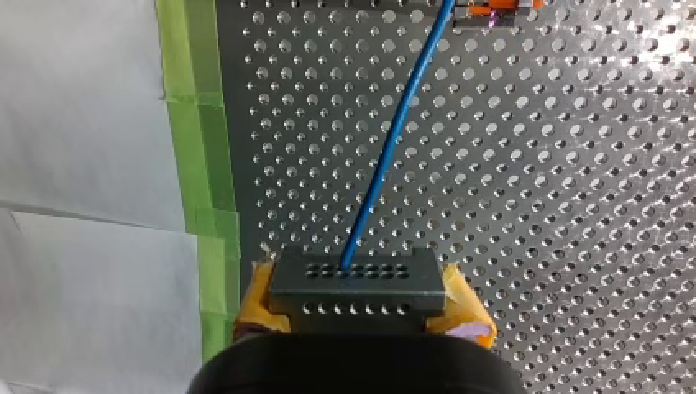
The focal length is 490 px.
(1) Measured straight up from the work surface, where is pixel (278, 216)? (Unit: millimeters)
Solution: 0 millimetres.
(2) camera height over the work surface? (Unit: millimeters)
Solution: 387 millimetres.
